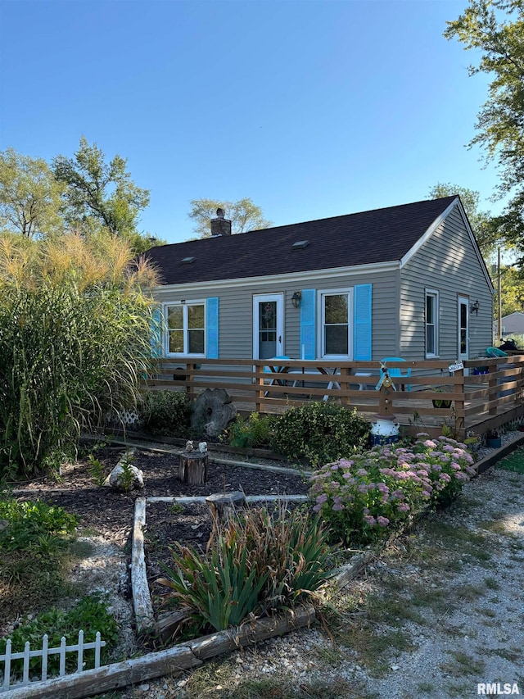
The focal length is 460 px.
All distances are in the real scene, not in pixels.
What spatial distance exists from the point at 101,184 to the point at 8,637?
3358 centimetres

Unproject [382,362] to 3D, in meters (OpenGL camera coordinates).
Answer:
(1.68, -0.18, -6.45)

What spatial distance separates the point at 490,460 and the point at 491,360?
1.74 metres

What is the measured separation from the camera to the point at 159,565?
9.20 feet

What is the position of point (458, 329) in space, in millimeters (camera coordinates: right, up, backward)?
(5047, 504, -11852)

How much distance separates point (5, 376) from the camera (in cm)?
426

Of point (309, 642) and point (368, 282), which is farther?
point (368, 282)

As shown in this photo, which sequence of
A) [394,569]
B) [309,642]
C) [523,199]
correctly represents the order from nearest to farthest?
[309,642], [394,569], [523,199]

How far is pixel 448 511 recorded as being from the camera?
4211 millimetres

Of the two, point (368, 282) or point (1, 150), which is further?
point (1, 150)

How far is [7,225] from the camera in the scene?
29844 mm

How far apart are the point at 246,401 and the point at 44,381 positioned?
3311 mm

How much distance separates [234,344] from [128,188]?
82.5 ft

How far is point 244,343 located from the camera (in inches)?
442

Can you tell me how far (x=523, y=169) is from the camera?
728 inches

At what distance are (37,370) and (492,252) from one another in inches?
1991

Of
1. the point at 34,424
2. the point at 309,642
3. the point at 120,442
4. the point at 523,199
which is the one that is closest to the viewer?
the point at 309,642

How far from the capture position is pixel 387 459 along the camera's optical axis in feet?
13.5

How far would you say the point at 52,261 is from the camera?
180 inches

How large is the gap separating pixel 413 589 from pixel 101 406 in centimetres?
366

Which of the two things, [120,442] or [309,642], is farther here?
[120,442]

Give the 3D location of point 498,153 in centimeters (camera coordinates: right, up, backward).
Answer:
(992, 822, -1942)

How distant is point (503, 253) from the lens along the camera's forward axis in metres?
40.4
